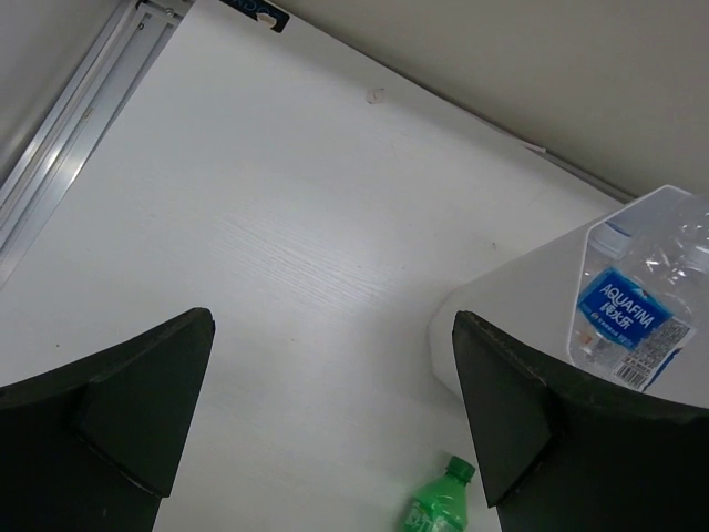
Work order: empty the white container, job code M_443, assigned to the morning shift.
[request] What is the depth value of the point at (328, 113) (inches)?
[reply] Around 23.0 inches.
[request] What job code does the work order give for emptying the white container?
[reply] The job code is M_443.
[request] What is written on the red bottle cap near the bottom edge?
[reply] The bottle cap near the bottom edge is green, not red, and no writing can be made out on it.
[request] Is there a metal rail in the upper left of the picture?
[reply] Yes, a silvery metal rail runs along the upper left.
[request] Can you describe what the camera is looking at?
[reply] Two dark gripper fingers reach over a white surface with a few small marks on it. On the right is a white container with clear plastic inside, and a green bottle lies partly in view at the bottom. A metal rail runs along the upper left.
